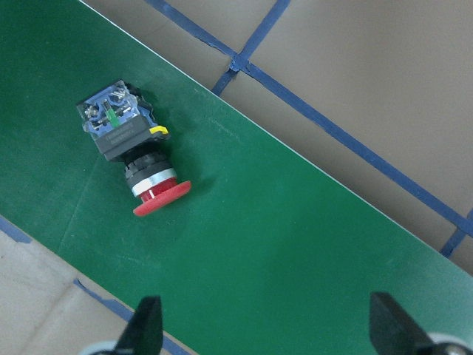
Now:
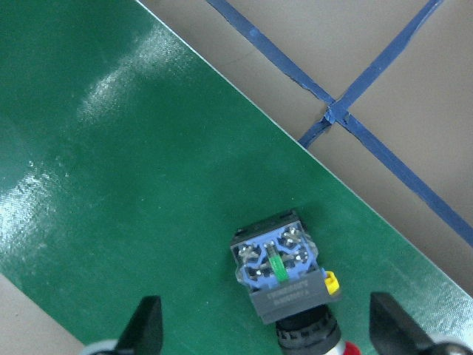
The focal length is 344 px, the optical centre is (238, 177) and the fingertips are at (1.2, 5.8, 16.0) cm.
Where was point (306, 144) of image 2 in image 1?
[217, 91]
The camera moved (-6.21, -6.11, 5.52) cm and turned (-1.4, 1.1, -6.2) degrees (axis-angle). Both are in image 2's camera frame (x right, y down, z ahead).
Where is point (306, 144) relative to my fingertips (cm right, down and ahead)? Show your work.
In image 1: (217, 91)
Lens distortion: small
Corrected for the turn = (217, 91) rotated by (1.4, -1.1, 6.2) degrees = (220, 80)
Parallax in x = 220 - 306 = -86 px
Pixels from centre = 220 - 238 = -18 px
Depth = (focal length × move right - pixels from centre × move ahead) / parallax = (344 × (-6.21) - (-18) × 5.52) / (-86) = (-2136.24 - (-99.36)) / (-86) = -2036.88 / (-86) = 23.7 cm
Right of the camera = (x - centre x) × depth / focal length = (306 - 238) × 23.7 / 344 = 4.7 cm
Down from the camera = (y - centre y) × depth / focal length = (144 - 177) × 23.7 / 344 = -2.3 cm
From the fingertips = (right, down, depth) - fingertips = (4.7, -2.3, 23.7) - (1.2, 5.8, 16.0) = (3.5, -8.1, 7.7) cm
Is that point where the fingertips would close? no
